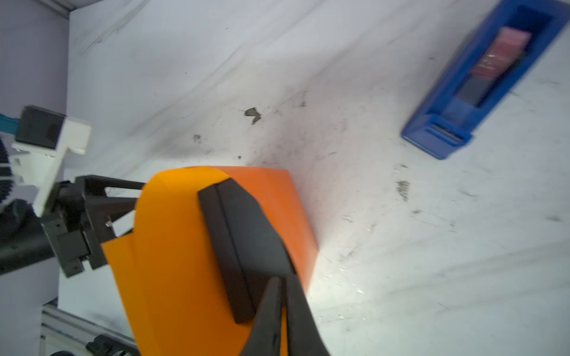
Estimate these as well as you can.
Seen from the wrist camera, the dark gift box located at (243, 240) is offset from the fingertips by 1.4 in left.
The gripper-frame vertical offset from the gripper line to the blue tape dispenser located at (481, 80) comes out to 2.9 in up.
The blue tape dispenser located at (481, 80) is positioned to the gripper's right.
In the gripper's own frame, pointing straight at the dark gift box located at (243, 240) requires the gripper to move down.
